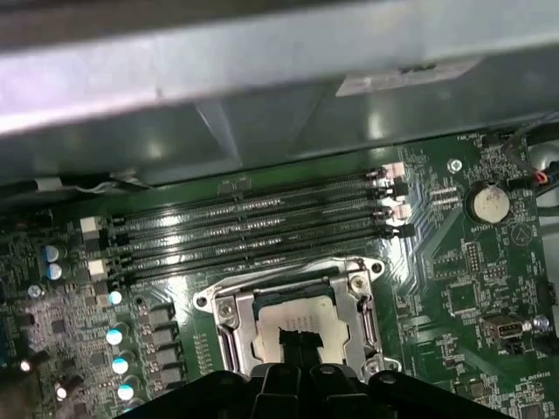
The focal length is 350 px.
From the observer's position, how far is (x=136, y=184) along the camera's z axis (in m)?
0.180

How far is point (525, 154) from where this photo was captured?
0.629 feet

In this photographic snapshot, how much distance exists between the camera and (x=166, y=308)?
7.08 inches

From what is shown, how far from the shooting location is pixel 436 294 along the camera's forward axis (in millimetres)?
191

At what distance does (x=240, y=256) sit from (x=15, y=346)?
0.127 m

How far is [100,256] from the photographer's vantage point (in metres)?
0.163

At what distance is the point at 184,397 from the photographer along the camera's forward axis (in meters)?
0.091

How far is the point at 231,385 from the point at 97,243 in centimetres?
10.2

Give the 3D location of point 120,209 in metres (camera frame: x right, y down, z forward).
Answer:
(-0.082, -0.003, 0.179)

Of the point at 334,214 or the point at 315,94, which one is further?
the point at 334,214

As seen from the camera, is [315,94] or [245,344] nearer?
[315,94]

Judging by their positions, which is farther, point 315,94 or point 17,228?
point 17,228

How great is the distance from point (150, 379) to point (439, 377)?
159 mm

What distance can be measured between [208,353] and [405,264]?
0.117m

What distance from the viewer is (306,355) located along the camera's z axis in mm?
134

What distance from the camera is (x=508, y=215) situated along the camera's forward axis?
0.629ft

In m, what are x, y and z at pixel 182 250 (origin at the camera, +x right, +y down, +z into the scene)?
(-0.050, 0.019, 0.181)

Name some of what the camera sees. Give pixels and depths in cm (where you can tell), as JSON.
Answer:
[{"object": "case wall", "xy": [262, 78]}, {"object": "cpu", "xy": [287, 317], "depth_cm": 17.8}]
